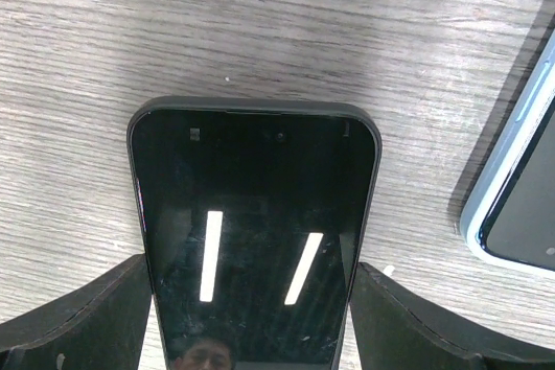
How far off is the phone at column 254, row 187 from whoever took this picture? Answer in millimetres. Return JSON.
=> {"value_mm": 128}
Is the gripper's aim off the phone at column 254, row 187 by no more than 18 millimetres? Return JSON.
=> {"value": false}
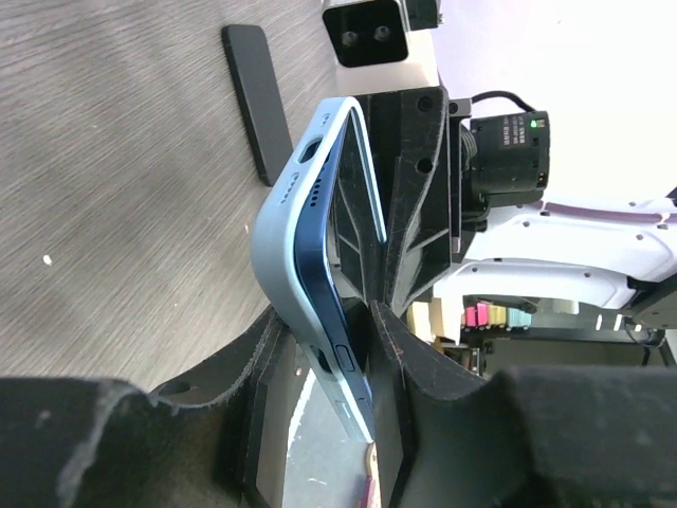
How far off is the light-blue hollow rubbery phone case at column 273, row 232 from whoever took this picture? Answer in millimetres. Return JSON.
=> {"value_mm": 96}
